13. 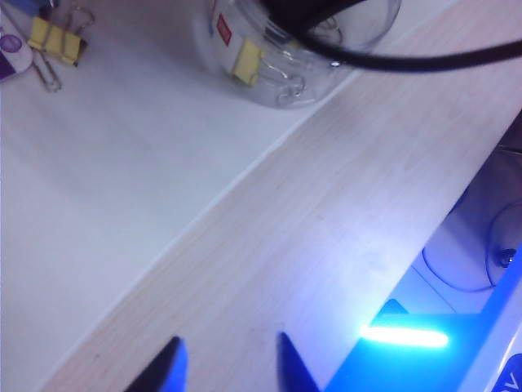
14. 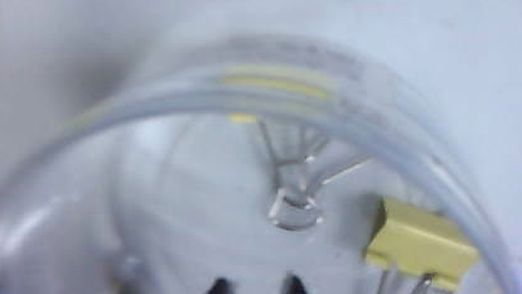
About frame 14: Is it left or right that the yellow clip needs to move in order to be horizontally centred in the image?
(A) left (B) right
(A)
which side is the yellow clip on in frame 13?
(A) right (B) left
(B)
